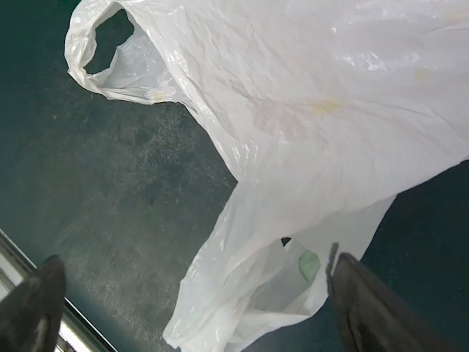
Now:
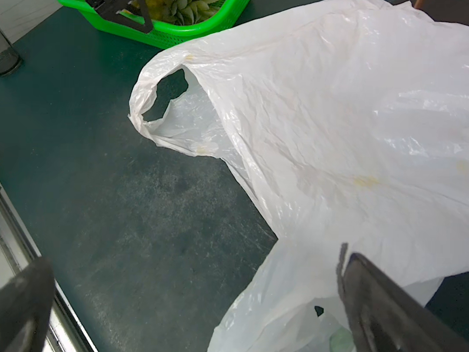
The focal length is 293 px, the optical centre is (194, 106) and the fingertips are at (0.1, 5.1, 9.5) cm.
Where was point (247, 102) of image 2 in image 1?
[193, 38]
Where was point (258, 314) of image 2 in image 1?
[222, 262]
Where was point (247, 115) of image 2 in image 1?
[194, 53]
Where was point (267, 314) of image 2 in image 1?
[229, 262]
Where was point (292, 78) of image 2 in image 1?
[243, 3]
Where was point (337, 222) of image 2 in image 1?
[297, 155]
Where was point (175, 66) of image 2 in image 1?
[110, 5]
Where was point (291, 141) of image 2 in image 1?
[245, 74]
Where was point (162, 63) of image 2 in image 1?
[94, 4]
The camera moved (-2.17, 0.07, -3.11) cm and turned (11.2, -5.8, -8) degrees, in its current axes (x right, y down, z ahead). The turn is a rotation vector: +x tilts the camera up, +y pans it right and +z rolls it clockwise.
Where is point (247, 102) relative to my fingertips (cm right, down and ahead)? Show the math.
In image 1: (193, 38)
Lens distortion: small
Corrected for the turn = (193, 38) rotated by (-11.2, 5.8, 8) degrees = (228, 99)
Parallax in x = 228 − 247 = -19 px
Pixels from centre = 228 − 194 = 34 px
Depth = (focal length × move right − pixels from centre × move ahead) / parallax = (293 × (-2.17) − 34 × (-3.11)) / (-19) = (-635.81 − (-105.74)) / (-19) = -530.07 / (-19) = 27.9 cm
Right of the camera = (x − centre x) × depth / focal length = (247 − 194) × 27.9 / 293 = 5.0 cm
Down from the camera = (y − centre y) × depth / focal length = (102 − 106) × 27.9 / 293 = -0.4 cm
From the fingertips = (right, down, depth) − fingertips = (5.0, -0.4, 27.9) − (0.1, 5.1, 9.5) = (4.9, -5.5, 18.4) cm
Between the fingers? no
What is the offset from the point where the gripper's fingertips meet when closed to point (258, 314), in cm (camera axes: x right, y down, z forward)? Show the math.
In image 1: (222, 262)
Lens distortion: small
Corrected for the turn = (222, 262) rotated by (-11.2, 5.8, 8) degrees = (228, 353)
Parallax in y = 353 − 314 = 39 px
Pixels from centre = 353 − 106 = 247 px
Depth = (focal length × move down − pixels from centre × move ahead) / parallax = (293 × 0.07 − 247 × (-3.11)) / 39 = (20.51 − (-768.17)) / 39 = 788.68 / 39 = 20.2 cm
Right of the camera ≈ 4.4 cm
Down from the camera ≈ 13.4 cm
From the fingertips = (right, down, depth) − fingertips = (4.4, 13.4, 20.2) − (0.1, 5.1, 9.5) = (4.3, 8.3, 10.7) cm
Between the fingers? no
